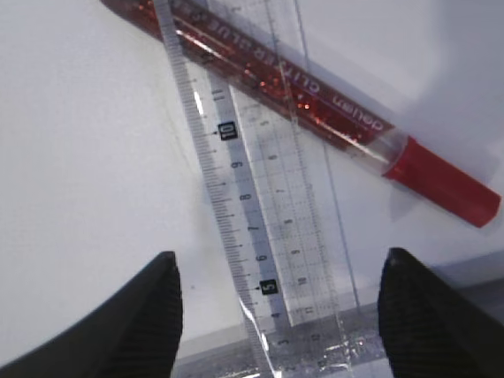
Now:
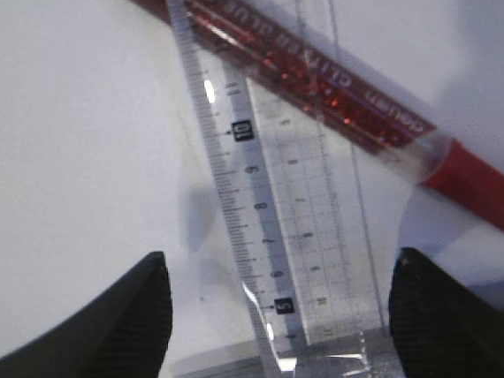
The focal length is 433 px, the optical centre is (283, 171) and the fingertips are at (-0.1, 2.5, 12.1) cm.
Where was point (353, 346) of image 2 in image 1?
[332, 324]
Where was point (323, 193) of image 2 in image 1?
[300, 185]
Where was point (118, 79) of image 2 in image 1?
[113, 89]
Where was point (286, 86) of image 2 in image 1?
[265, 93]
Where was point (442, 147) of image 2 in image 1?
[399, 142]
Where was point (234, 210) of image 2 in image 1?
[222, 201]
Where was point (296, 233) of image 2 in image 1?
[277, 221]
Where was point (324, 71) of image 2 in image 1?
[297, 80]
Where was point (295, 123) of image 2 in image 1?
[273, 124]
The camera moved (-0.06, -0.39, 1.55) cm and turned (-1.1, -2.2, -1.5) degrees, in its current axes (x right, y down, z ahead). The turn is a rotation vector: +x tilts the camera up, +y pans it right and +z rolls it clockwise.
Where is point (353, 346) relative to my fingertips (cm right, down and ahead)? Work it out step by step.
In image 1: (332, 324)
Lens distortion: small
With the camera's turn undone = (332, 324) rotated by (1.1, 2.2, 1.5) degrees = (345, 317)
Shift in y = 317 − 346 = -29 px
Pixels from centre = 317 − 171 = 146 px
Depth = (focal length × move down − pixels from centre × move ahead) / shift = (433 × (-0.39) − 146 × 1.55) / (-29) = (-168.87 − 226.3) / (-29) = -395.17 / (-29) = 13.6 cm
Right of the camera = (x − centre x) × depth / focal length = (353 − 283) × 13.6 / 433 = 2.2 cm
Down from the camera = (y − centre y) × depth / focal length = (346 − 171) × 13.6 / 433 = 5.5 cm
Offset = (right, down, depth) − fingertips = (2.2, 5.5, 13.6) − (-0.1, 2.5, 12.1) = (2.3, 3.0, 1.5) cm
Between the fingers? no
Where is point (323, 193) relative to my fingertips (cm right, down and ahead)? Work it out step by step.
In image 1: (300, 185)
Lens distortion: small
With the camera's turn undone = (300, 185) rotated by (1.1, 2.2, 1.5) degrees = (316, 177)
Shift in y = 177 − 193 = -16 px
Pixels from centre = 177 − 171 = 6 px
Depth = (focal length × move down − pixels from centre × move ahead) / shift = (433 × (-0.39) − 6 × 1.55) / (-16) = (-168.87 − 9.3) / (-16) = -178.17 / (-16) = 11.1 cm
Right of the camera = (x − centre x) × depth / focal length = (323 − 283) × 11.1 / 433 = 1.0 cm
Down from the camera = (y − centre y) × depth / focal length = (193 − 171) × 11.1 / 433 = 0.6 cm
Offset = (right, down, depth) − fingertips = (1.0, 0.6, 11.1) − (-0.1, 2.5, 12.1) = (1.1, -1.9, -1.0) cm
Between the fingers? no
